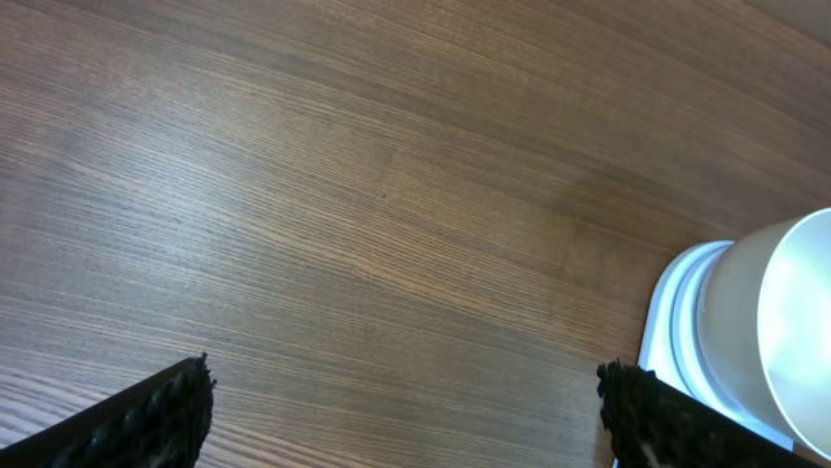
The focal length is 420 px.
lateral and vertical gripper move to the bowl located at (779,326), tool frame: 29.8 cm right, 14.6 cm down
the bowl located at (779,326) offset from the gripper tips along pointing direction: 20.5 cm
